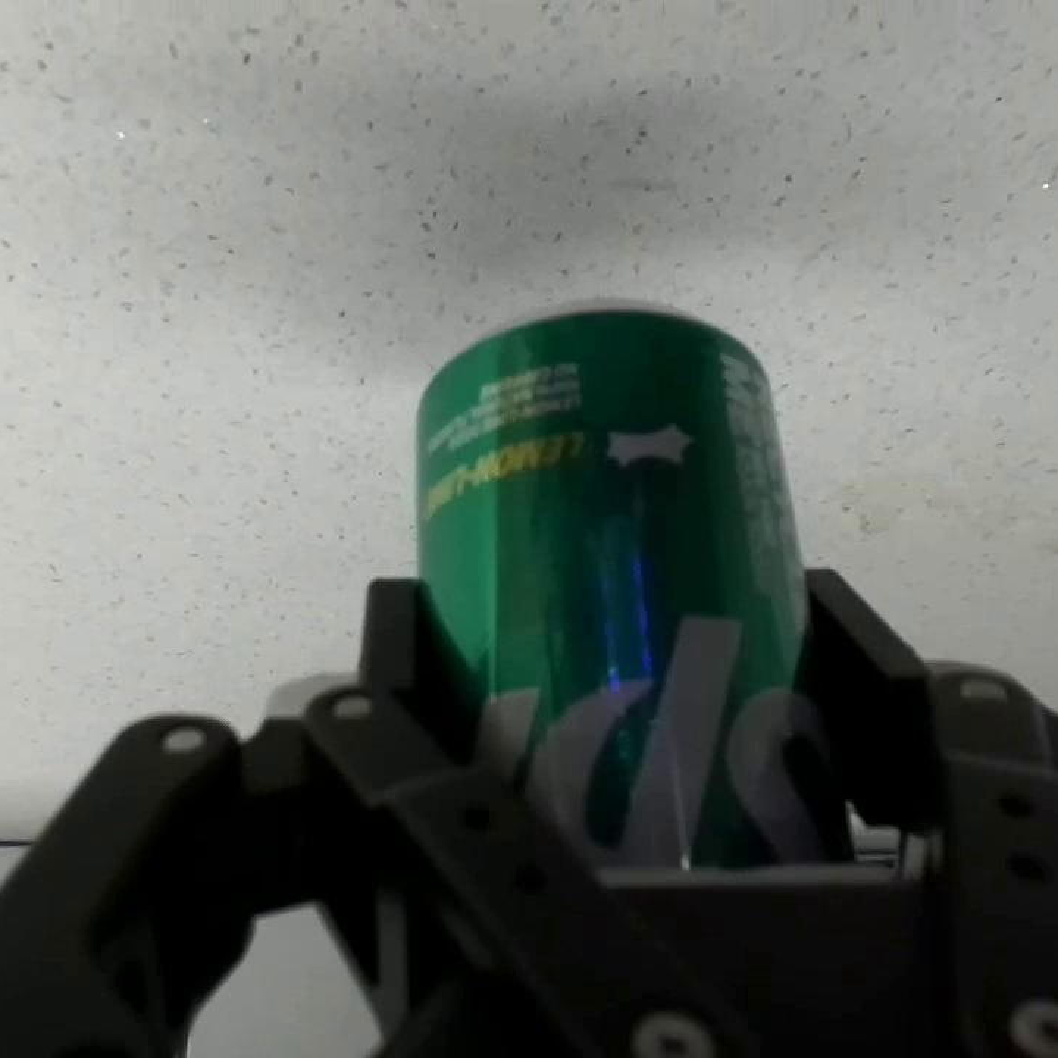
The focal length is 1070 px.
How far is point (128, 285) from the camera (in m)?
0.318
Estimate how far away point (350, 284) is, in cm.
32.1
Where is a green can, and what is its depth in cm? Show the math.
Pixel: (613, 578)
Edge pixels: (438, 627), (800, 565)
Size in the image = sqrt((800 - 438)**2 + (627 - 565)**2) = 367 px
Real size ~ 5.0 cm
Distance from the camera = focal length * real size / size in the image = 1070 * 5.0 / 367 = 14.6 cm
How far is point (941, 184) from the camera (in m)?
0.301
